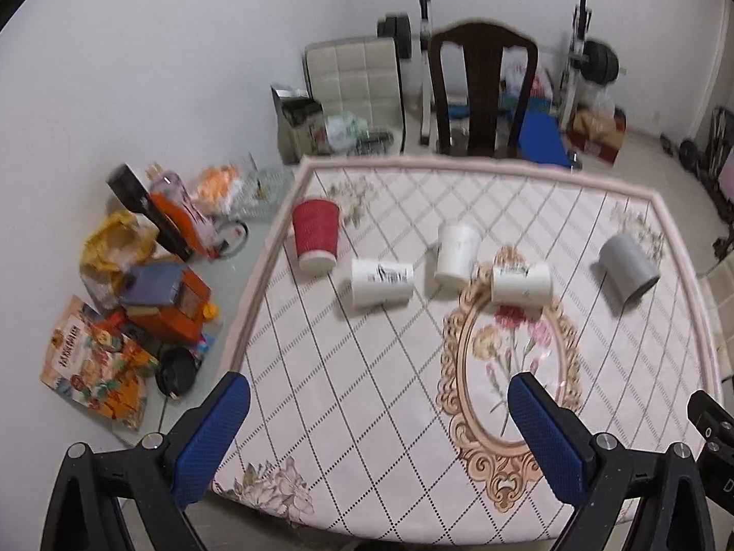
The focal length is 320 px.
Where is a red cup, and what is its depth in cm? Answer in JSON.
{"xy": [314, 235], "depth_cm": 49.2}
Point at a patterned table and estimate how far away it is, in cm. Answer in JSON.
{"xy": [375, 386], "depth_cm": 41.9}
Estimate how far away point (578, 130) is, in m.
1.627
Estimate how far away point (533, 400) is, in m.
0.093
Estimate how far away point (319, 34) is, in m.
1.185
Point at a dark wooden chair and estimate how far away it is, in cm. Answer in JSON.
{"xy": [482, 88], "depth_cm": 99.0}
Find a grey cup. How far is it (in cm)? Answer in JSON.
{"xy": [628, 266], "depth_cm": 38.6}
